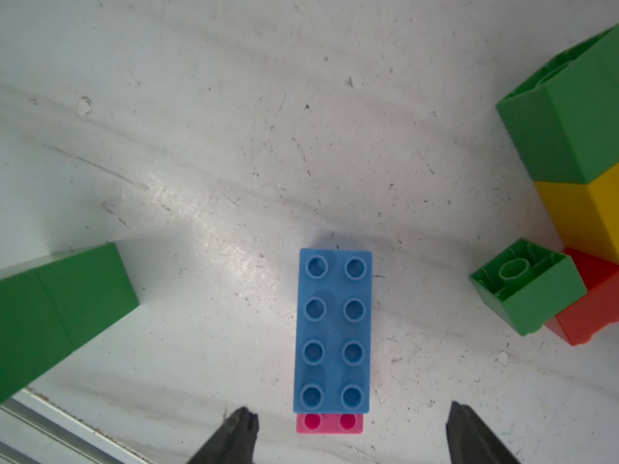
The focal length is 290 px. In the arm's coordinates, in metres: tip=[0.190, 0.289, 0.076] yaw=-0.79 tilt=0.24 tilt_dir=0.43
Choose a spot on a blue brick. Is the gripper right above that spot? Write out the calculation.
Blue brick: pixel (332, 373)
Spot straight below the gripper: (348, 377)
Gap right in the picture ≈ -0.006 m
Gap up in the picture ≈ 0.002 m
Picture right, in the arm's axes = (cos(yaw), sin(yaw)) = (cos(-0.79), sin(-0.79)) = (0.704, -0.710)
Picture up, in the arm's axes = (-sin(yaw), cos(yaw)) = (0.710, 0.704)
Move = gap right × picture right + gap up × picture up = -0.006 × (0.704, -0.710) + 0.002 × (0.710, 0.704) = (-0.003, 0.006) m
Target = tip + move = (0.190, 0.289) + (-0.003, 0.006) = (0.187, 0.295) m
Distance to move = √((-0.003)² + 0.006²) = 0.007 m
Lined up (within 0.02 m)? 0.007 < 0.02, so yes
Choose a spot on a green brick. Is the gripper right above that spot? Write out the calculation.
Green brick: pixel (579, 114)
Spot straight below the gripper: (348, 377)
Gap right in the picture ≈ 0.082 m
Gap up in the picture ≈ 0.095 m
Picture right, in the arm's axes = (cos(yaw), sin(yaw)) = (cos(-0.79), sin(-0.79)) = (0.704, -0.710)
Picture up, in the arm's axes = (-sin(yaw), cos(yaw)) = (0.710, 0.704)
Move = gap right × picture right + gap up × picture up = 0.082 × (0.704, -0.710) + 0.095 × (0.710, 0.704) = (0.125, 0.009) m
Target = tip + move = (0.190, 0.289) + (0.125, 0.009) = (0.315, 0.298) m
Distance to move = √(0.125² + 0.009²) = 0.125 m
Lined up (within 0.02 m)? 0.125 ≥ 0.02, so no
